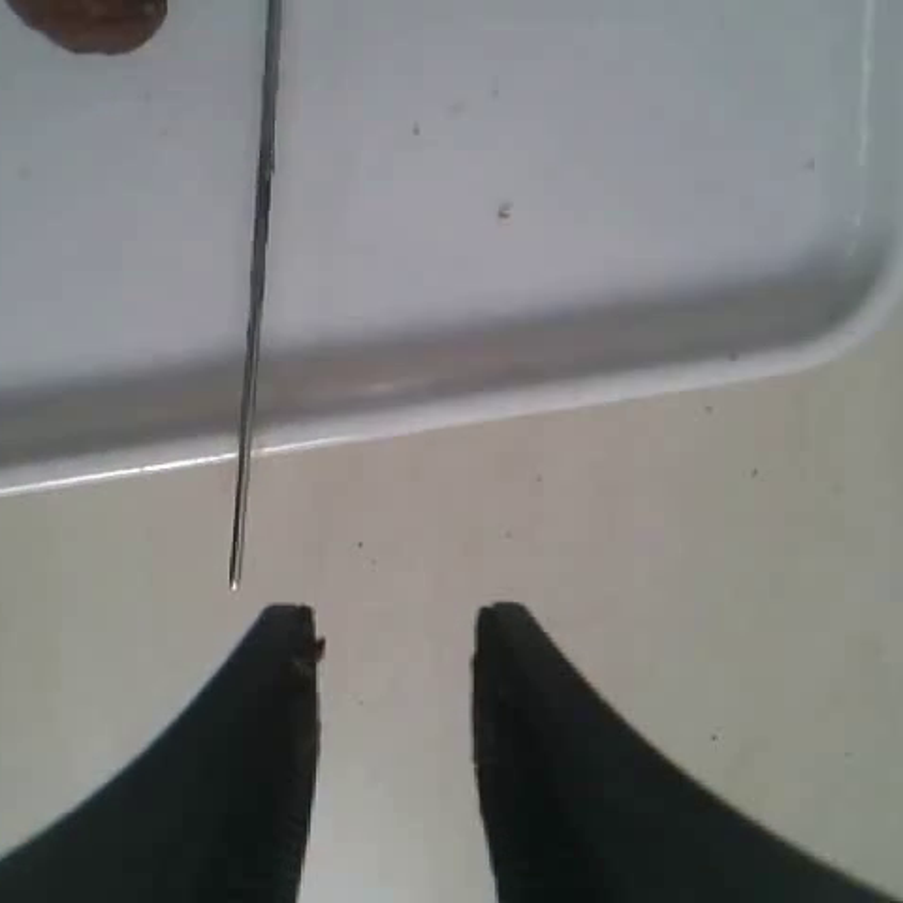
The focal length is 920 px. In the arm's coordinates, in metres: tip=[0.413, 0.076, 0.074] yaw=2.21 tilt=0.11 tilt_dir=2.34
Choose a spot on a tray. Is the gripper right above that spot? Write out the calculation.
Tray: at (550, 202)
Going straight down, the gripper lands at: (350, 437)
Gap right in the image ≈ 0.040 m
Gap up in the image ≈ 0.050 m
Image right, in the arm's axes = (cos(yaw), sin(yaw)) = (cos(2.21), sin(2.21)) = (-0.597, 0.803)
Image up, in the arm's axes = (-sin(yaw), cos(yaw)) = (-0.803, -0.597)
Move = gap right × image right + gap up × image up = 0.040 × (-0.597, 0.803) + 0.050 × (-0.803, -0.597) = (-0.064, 0.002) m
Target = tip + move = (0.413, 0.076) + (-0.064, 0.002) = (0.349, 0.078) m
Length of the move = √((-0.064)² + 0.002²) = 0.064 m
Lined up (within 0.02 m)? 0.064 ≥ 0.02, so no
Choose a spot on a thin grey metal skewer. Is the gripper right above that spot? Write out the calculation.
Thin grey metal skewer: at (249, 443)
Going straight down, the gripper lands at: (350, 437)
Gap right in the image ≈ -0.021 m
Gap up in the image ≈ 0.000 m
Image right, in the arm's axes = (cos(yaw), sin(yaw)) = (cos(2.21), sin(2.21)) = (-0.597, 0.803)
Image up, in the arm's axes = (-sin(yaw), cos(yaw)) = (-0.803, -0.597)
Move = gap right × image right + gap up × image up = -0.021 × (-0.597, 0.803) + 0.000 × (-0.803, -0.597) = (0.013, -0.017) m
Target = tip + move = (0.413, 0.076) + (0.013, -0.017) = (0.426, 0.059) m
Length of the move = √(0.013² + (-0.017)²) = 0.021 m
Lined up (within 0.02 m)? 0.021 ≥ 0.02, so no
